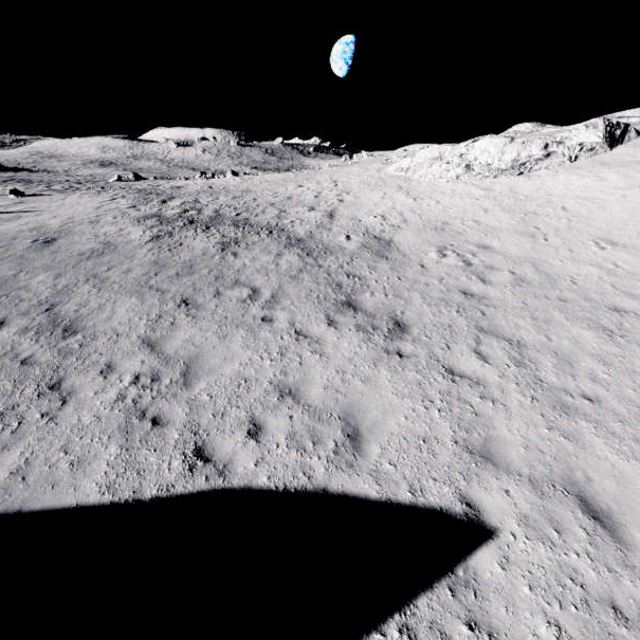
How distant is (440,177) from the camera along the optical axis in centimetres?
2375

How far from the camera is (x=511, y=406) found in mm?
7217

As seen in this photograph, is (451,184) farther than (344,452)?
Yes

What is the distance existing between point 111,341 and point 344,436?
6.71 meters

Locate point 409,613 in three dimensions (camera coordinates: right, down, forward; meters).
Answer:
(1.18, 3.81, 4.42)

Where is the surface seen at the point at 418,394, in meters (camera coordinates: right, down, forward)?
(2.23, 1.67, 7.62)

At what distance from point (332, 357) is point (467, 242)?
9.58 metres

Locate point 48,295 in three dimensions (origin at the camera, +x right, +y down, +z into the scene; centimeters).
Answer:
(-864, -78, 1094)

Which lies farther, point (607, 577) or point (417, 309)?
point (417, 309)

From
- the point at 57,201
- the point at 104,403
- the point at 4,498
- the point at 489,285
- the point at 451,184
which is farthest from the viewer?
the point at 57,201

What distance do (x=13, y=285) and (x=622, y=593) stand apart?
54.5 ft

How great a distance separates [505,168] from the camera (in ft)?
69.3

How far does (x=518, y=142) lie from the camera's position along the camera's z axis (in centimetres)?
2047

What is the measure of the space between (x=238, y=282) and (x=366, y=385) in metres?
6.62

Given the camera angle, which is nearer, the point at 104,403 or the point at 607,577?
the point at 607,577

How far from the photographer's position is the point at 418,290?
11556 mm

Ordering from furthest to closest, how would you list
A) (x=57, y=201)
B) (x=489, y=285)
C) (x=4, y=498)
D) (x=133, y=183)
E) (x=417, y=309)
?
(x=133, y=183) > (x=57, y=201) > (x=489, y=285) > (x=417, y=309) > (x=4, y=498)

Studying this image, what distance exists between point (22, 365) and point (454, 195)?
21.9m

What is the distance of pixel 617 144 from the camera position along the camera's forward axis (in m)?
20.8

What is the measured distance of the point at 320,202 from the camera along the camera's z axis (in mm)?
23330

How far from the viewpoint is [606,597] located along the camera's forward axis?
449 cm

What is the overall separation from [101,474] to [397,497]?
202 inches

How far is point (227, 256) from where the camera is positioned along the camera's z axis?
47.3ft
